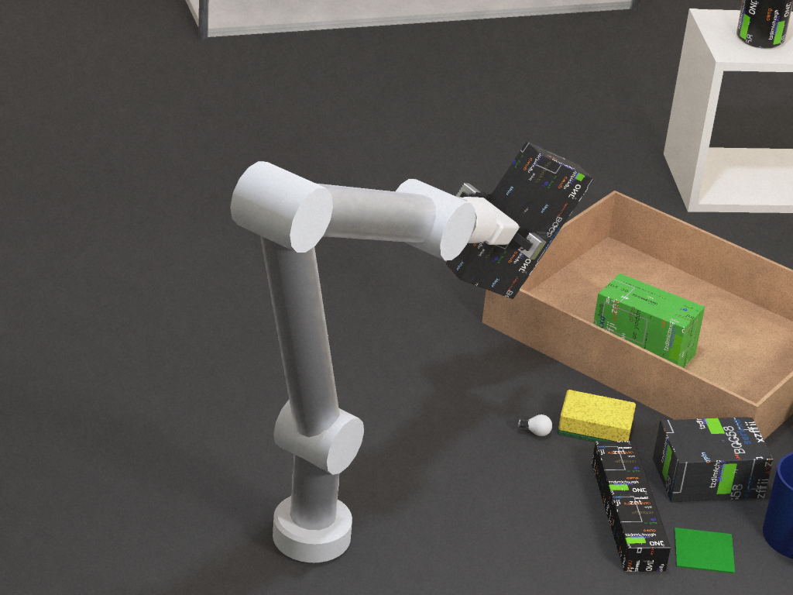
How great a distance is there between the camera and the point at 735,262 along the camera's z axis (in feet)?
8.653

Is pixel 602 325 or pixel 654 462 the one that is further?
pixel 602 325

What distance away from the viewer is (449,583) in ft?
7.030

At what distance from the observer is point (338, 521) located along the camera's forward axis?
2.162 m

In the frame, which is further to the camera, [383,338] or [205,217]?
[205,217]

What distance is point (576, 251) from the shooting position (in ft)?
8.844

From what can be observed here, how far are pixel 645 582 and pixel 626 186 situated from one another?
86.4cm

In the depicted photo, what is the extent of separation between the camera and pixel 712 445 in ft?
7.501

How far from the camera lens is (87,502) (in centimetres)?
220.8

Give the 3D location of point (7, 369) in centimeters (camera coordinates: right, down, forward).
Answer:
(-47.8, 8.9, 240.1)

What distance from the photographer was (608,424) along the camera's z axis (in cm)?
235.4

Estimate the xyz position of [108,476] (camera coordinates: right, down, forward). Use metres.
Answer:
(-0.331, 0.206, 2.248)

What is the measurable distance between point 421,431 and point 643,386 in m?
0.290

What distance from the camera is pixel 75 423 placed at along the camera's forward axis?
2.324 m

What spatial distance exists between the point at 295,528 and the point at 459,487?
0.757 feet

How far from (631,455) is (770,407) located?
0.654 feet

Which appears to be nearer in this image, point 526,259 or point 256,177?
point 256,177
